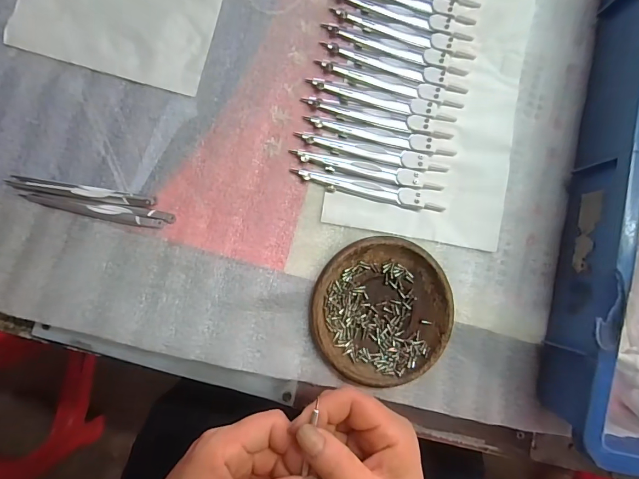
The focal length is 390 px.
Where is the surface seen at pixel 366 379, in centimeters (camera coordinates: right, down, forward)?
(3.7, 11.0, 30.4)

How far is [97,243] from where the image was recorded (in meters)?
0.30

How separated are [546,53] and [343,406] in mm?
349

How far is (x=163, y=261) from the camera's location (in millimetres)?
299

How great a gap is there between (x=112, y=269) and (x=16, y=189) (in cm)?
9.8

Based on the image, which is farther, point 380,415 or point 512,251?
point 512,251

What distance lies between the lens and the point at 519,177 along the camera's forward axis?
1.107ft

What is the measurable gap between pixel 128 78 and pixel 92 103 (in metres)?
0.04

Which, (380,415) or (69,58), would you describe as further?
(69,58)

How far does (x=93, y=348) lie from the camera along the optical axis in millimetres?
297

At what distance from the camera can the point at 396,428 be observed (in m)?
0.24

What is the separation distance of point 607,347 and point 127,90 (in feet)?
1.32

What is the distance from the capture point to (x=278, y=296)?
12.02 inches

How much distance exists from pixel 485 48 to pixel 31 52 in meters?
0.38

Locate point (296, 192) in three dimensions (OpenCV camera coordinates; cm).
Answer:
(-1.9, -3.9, 32.3)

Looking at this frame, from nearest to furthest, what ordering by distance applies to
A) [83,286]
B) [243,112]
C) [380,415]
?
[380,415], [83,286], [243,112]

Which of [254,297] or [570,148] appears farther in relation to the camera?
[570,148]

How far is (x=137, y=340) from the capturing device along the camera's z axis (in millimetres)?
280

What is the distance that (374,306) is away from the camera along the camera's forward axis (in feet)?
1.03

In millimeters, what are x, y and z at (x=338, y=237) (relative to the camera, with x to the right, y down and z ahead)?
(16, -2, 322)

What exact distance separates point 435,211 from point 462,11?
0.18m

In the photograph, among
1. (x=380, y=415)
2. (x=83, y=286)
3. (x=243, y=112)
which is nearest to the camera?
(x=380, y=415)

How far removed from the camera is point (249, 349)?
297 mm
